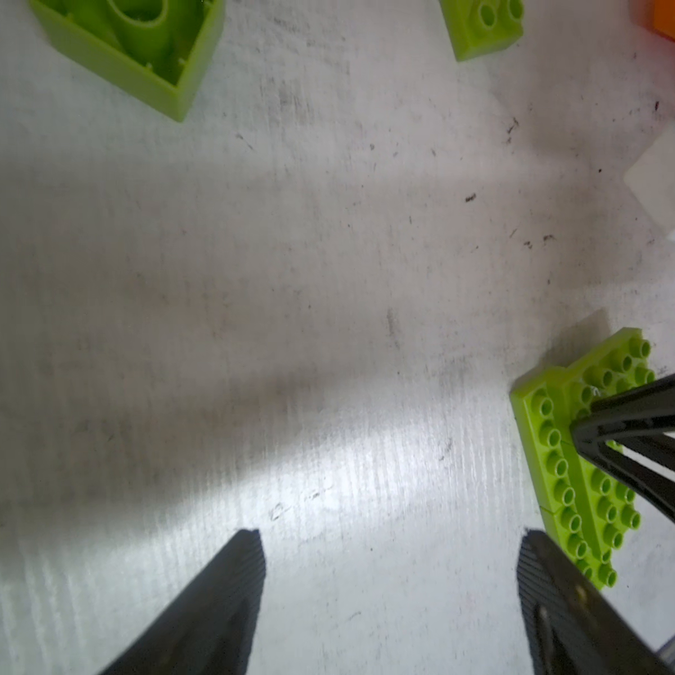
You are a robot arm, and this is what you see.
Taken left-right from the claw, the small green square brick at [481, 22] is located 3.4 centimetres right.
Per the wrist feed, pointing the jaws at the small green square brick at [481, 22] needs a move up.
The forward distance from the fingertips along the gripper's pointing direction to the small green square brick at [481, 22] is 11.5 centimetres.
